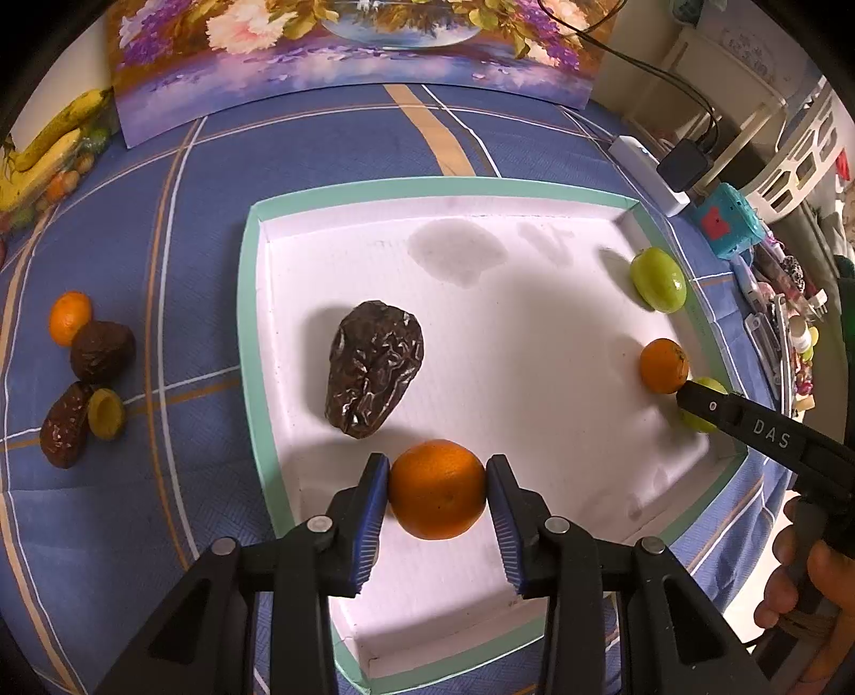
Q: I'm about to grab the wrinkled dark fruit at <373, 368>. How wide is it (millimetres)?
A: 34 mm
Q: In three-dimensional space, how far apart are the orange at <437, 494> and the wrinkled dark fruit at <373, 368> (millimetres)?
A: 51 mm
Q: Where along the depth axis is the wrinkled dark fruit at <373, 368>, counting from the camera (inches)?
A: 4.8 in
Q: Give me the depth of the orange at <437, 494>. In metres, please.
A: 0.106 m
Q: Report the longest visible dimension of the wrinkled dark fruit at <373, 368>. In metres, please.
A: 0.054 m
